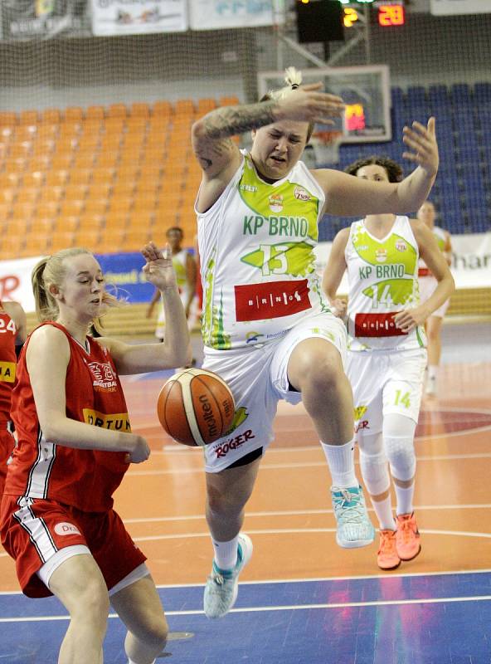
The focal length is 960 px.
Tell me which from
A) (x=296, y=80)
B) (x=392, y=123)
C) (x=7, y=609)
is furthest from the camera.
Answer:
(x=392, y=123)

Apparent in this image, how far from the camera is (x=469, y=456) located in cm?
734

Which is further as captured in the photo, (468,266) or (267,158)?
(468,266)

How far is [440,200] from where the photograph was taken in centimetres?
1914

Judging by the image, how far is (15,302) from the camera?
4.56 metres

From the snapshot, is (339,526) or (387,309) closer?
(339,526)

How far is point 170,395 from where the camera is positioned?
358 centimetres

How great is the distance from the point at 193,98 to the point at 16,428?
758 inches

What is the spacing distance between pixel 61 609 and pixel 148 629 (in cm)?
157

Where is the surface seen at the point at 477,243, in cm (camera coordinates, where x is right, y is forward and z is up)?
(395, 1631, 151)

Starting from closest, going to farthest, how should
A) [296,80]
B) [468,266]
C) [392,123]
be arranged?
[296,80] → [468,266] → [392,123]

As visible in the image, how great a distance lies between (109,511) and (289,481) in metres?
3.80

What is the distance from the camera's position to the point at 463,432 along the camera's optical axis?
27.1ft

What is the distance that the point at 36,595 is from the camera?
3039 millimetres

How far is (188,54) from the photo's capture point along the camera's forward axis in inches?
840

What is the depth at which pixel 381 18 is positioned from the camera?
54.1ft

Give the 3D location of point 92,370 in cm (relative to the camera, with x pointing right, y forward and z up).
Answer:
(-51, 321, -13)

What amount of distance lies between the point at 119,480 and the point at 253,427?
2.19 ft

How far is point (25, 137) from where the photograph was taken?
2133 cm

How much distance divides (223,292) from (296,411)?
22.1 feet

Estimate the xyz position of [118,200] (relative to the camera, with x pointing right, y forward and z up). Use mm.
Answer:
(-2656, 19953, 2743)

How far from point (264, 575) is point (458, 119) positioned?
1665 cm

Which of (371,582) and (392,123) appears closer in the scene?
(371,582)
